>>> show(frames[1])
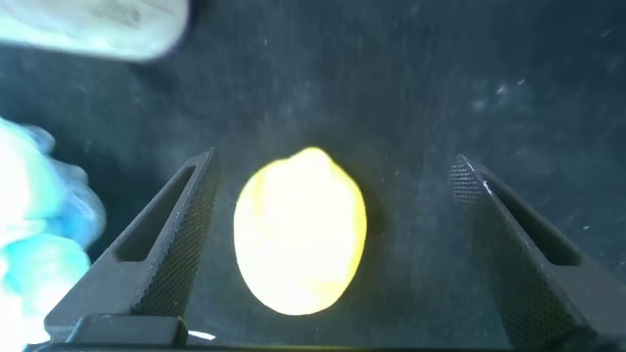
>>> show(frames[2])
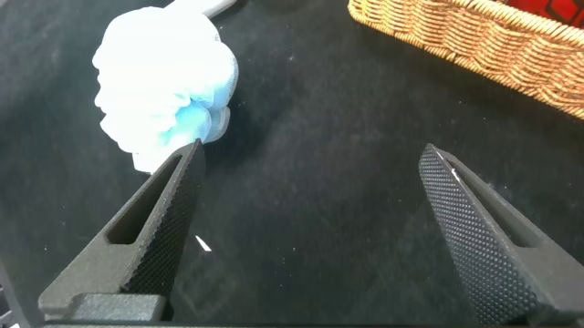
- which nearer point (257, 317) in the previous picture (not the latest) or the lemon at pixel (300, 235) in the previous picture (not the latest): the lemon at pixel (300, 235) in the previous picture (not the latest)
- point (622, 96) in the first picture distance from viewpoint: 0.152 m
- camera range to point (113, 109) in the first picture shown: 0.185 m
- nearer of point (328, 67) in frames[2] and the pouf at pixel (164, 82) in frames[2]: the pouf at pixel (164, 82) in frames[2]
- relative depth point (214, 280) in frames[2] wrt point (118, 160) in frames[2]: -0.083 m
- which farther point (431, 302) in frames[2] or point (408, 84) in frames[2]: point (408, 84) in frames[2]
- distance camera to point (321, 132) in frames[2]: 0.278 m
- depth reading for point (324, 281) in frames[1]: 0.142 m
